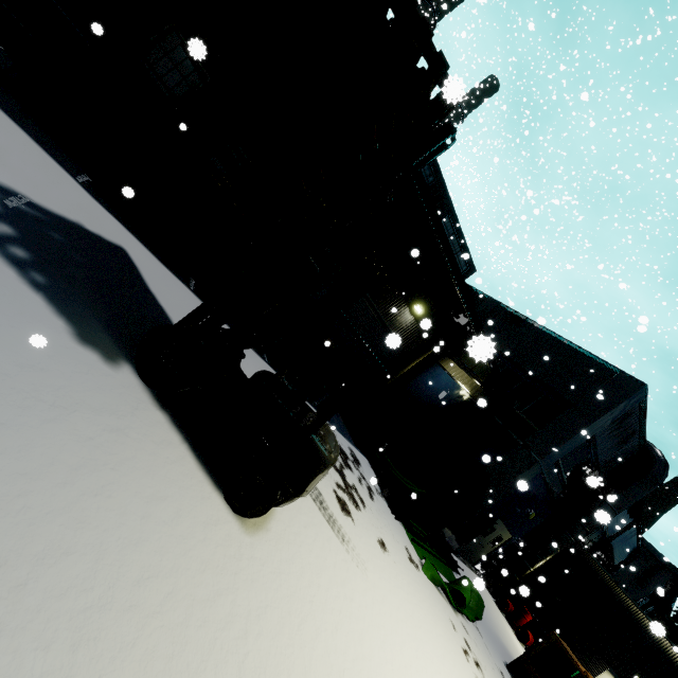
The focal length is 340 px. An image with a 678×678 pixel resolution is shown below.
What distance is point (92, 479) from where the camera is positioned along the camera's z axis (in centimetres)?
248

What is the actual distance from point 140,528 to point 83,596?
1.99 ft

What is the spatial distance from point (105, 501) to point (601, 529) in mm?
28682

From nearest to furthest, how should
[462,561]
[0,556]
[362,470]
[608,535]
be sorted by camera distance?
1. [0,556]
2. [362,470]
3. [462,561]
4. [608,535]

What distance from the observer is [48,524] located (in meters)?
2.05

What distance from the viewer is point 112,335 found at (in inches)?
149

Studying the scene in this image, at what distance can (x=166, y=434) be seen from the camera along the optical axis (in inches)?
138

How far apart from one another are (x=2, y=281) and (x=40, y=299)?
0.30 m

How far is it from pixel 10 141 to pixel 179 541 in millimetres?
5700

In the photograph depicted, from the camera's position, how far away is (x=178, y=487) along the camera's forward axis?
10.4 ft

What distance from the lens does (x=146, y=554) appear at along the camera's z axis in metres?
2.48

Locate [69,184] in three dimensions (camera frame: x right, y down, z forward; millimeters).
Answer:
(-4262, -2437, 5359)

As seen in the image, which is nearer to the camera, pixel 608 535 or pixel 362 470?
pixel 362 470

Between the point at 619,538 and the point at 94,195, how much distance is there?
3278 centimetres

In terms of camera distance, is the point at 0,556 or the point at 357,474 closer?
the point at 0,556

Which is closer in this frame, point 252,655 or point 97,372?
point 252,655

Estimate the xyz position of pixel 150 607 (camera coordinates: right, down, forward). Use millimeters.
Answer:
(-1247, 1781, 2248)

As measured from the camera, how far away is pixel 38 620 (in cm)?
173

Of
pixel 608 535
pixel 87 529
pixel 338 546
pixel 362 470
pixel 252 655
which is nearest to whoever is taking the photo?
pixel 87 529

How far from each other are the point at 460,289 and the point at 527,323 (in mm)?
10576

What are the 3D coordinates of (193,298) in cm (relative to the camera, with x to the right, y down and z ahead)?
(-300, -84, 698)

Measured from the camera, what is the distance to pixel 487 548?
663 inches

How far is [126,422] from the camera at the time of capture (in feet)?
10.3
